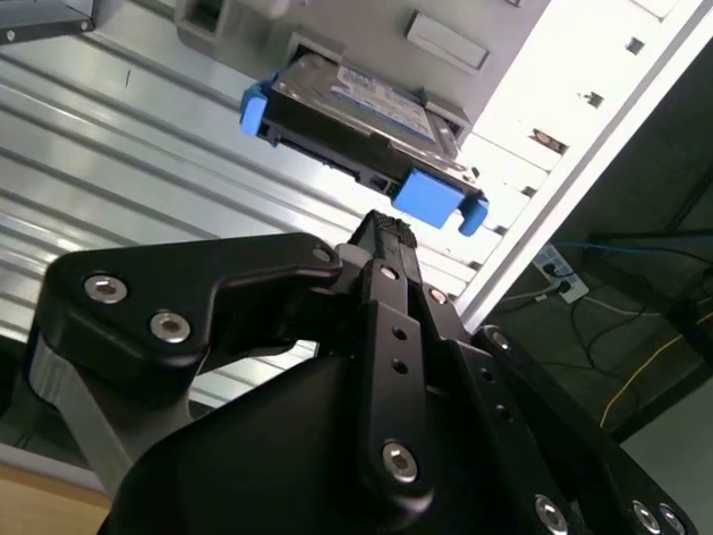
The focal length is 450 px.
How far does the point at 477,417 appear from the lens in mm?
85

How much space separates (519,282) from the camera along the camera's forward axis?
1368 mm

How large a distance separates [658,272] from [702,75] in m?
0.542

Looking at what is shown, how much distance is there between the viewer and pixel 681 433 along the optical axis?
1.504 m

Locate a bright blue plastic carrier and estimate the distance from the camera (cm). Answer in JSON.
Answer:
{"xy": [363, 115], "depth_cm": 20.4}

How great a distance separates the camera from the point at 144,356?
6.7cm

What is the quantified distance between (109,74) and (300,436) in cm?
35.1

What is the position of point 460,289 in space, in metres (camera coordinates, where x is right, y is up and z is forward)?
(0.097, -0.020, 0.418)

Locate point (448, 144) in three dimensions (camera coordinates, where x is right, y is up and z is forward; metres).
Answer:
(0.049, 0.066, 0.240)

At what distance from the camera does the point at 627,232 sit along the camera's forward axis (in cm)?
124.9

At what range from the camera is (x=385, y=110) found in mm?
233

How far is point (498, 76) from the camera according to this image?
0.310 meters

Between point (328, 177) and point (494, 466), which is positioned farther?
point (328, 177)

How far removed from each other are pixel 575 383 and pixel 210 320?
175.1cm

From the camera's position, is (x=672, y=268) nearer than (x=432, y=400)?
No

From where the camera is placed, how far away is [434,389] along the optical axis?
9.8cm

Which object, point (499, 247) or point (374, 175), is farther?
point (499, 247)

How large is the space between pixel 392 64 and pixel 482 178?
0.115 meters
